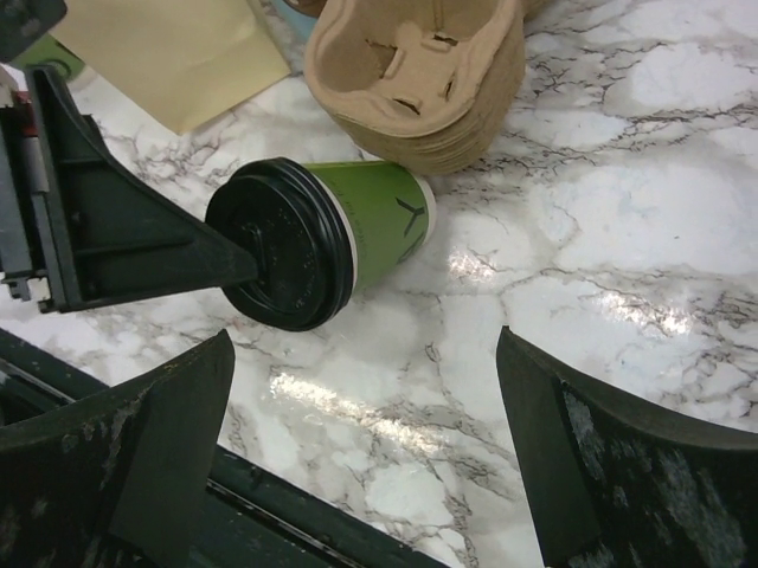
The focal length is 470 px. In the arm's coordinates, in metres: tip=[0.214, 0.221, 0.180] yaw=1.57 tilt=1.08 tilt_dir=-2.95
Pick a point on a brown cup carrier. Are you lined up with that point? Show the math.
Brown cup carrier: pixel (419, 77)
Going straight down, the gripper lands at: (457, 358)
Offset right in the picture ~ -0.005 m
Offset up in the picture ~ 0.165 m
Picture right, in the arm's axes = (cos(yaw), sin(yaw)) = (cos(1.57), sin(1.57)) = (0.001, 1.000)
Picture up, in the arm's axes = (-sin(yaw), cos(yaw)) = (-1.000, 0.001)
Move = offset right * picture right + offset up * picture up = -0.005 * (0.001, 1.000) + 0.165 * (-1.000, 0.001) = (-0.165, -0.005) m
Goal = tip + move = (0.214, 0.221) + (-0.165, -0.005) = (0.049, 0.216) m
Length of the move = sqrt((-0.165)**2 + (-0.005)**2) = 0.165 m
Lined up (within 0.02 m)? 0.165 >= 0.02, so no
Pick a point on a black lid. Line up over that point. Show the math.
Black lid: pixel (272, 210)
Going straight down, the gripper lands at: (457, 358)
Offset right in the picture ~ -0.057 m
Offset up in the picture ~ 0.064 m
Picture right, in the arm's axes = (cos(yaw), sin(yaw)) = (cos(1.57), sin(1.57)) = (0.001, 1.000)
Picture up, in the arm's axes = (-sin(yaw), cos(yaw)) = (-1.000, 0.001)
Move = offset right * picture right + offset up * picture up = -0.057 * (0.001, 1.000) + 0.064 * (-1.000, 0.001) = (-0.064, -0.057) m
Goal = tip + move = (0.214, 0.221) + (-0.064, -0.057) = (0.150, 0.164) m
Length of the move = sqrt((-0.064)**2 + (-0.057)**2) = 0.086 m
Lined up before the move (within 0.02 m)? 0.086 >= 0.02, so no
